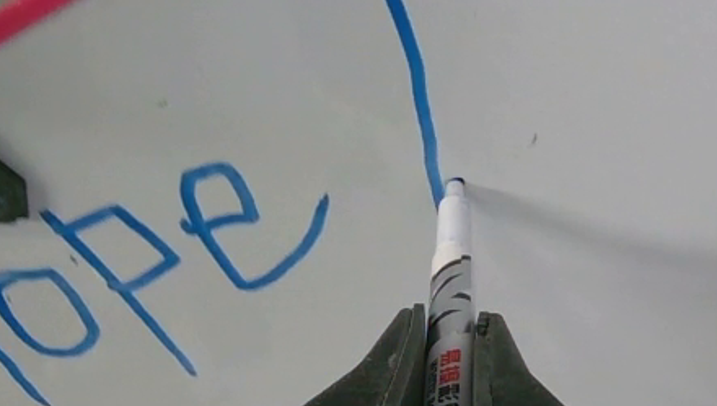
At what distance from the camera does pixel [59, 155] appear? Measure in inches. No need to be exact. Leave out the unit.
8
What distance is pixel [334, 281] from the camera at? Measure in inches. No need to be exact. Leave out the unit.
8
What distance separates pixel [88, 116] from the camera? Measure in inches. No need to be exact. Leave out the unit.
7
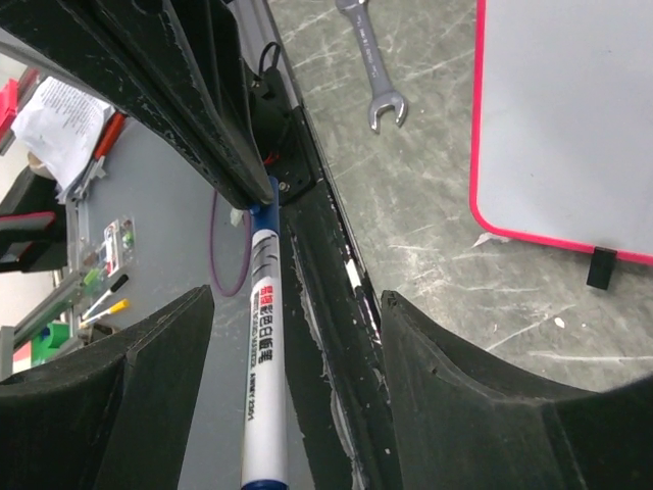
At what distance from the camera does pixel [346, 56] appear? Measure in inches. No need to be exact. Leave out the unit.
21
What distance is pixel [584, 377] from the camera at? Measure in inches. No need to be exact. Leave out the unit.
13
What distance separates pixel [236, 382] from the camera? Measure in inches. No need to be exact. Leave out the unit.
20
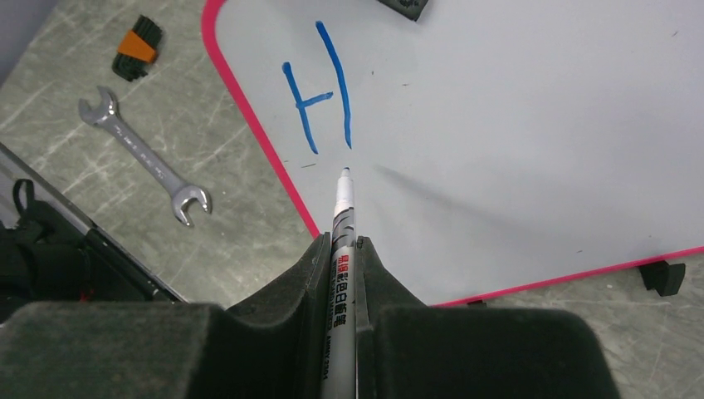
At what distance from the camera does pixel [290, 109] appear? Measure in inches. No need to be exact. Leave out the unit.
7
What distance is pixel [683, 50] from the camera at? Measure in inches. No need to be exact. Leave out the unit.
7
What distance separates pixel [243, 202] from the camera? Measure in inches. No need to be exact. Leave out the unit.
15
